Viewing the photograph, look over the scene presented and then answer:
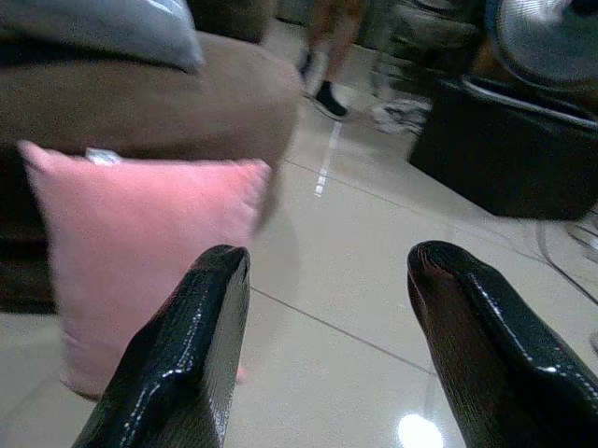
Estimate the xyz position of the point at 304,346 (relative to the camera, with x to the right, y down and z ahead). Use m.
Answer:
(0.011, 0.237, 0.714)

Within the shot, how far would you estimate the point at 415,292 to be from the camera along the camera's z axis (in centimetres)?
9.8

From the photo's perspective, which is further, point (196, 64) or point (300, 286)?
point (300, 286)

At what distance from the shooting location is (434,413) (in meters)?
0.67

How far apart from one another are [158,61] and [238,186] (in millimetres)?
257

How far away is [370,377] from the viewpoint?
0.69 metres

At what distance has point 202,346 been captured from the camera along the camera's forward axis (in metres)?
0.06

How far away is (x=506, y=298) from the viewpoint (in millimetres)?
68

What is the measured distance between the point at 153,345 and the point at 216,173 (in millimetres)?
427

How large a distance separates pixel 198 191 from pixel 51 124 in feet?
0.63

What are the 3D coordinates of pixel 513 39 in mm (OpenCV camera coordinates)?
(643, -541, 1133)

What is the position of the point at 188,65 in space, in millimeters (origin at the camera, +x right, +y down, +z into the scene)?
(-170, -240, 587)

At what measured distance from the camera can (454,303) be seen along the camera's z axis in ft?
0.25

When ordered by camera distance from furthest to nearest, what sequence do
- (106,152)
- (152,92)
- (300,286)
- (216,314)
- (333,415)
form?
(300,286) > (333,415) > (152,92) > (106,152) > (216,314)

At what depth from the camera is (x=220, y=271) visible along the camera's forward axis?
0.08m

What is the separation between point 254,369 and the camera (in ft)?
2.15

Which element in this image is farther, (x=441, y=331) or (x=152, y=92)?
(x=152, y=92)

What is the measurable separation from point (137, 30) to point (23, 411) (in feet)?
1.81

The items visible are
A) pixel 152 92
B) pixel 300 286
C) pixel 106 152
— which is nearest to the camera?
pixel 106 152

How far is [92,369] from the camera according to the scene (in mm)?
525

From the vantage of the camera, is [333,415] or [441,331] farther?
[333,415]
